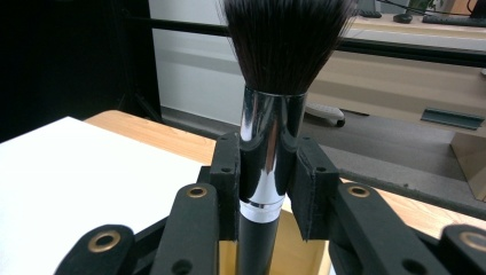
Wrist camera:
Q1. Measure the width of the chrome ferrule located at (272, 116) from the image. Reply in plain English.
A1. The width of the chrome ferrule located at (272, 116) is 1.8 centimeters.

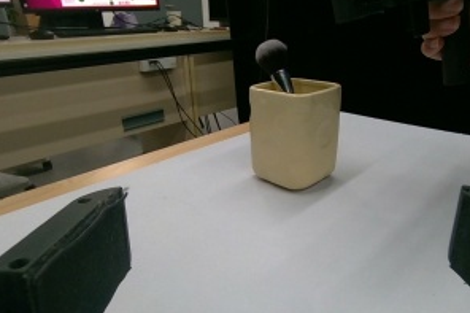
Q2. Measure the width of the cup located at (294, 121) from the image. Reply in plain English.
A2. The width of the cup located at (294, 121) is 9.9 centimeters.

